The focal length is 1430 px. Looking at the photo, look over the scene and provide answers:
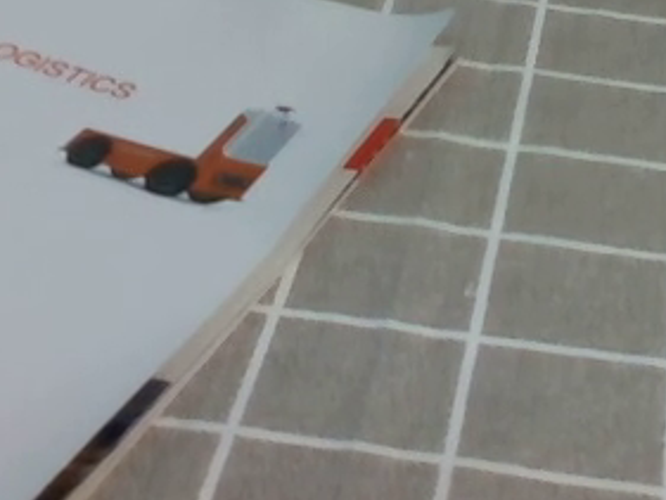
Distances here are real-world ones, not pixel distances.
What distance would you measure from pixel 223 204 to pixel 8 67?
0.288 feet

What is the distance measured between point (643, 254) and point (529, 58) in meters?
0.094

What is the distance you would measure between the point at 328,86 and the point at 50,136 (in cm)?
7.9

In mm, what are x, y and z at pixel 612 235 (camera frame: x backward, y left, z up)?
(-375, -74, 4)

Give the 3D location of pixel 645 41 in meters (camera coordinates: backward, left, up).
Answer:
(-0.447, -0.099, 0.066)

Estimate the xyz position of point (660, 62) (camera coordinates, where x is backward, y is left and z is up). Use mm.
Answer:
(-438, -101, 58)

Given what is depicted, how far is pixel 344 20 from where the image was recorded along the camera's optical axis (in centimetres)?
44.8

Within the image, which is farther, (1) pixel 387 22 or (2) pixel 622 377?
(1) pixel 387 22

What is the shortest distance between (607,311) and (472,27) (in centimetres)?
13.2

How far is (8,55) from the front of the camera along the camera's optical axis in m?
0.430

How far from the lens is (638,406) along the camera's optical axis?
1.079 ft

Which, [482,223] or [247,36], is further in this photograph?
[247,36]

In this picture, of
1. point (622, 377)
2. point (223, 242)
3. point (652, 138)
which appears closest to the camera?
point (622, 377)

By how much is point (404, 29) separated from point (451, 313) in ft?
0.413

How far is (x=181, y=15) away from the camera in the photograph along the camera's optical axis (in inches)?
17.63

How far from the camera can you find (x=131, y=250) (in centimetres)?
36.7

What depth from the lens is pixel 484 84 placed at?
0.427 meters

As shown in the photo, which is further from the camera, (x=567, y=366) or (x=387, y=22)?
(x=387, y=22)

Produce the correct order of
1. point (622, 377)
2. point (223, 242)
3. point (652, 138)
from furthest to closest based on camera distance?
point (652, 138) → point (223, 242) → point (622, 377)

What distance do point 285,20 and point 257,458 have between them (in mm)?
173

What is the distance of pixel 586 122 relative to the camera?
16.30 inches

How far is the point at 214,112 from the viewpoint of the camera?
0.411 m

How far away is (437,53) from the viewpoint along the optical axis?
0.436m
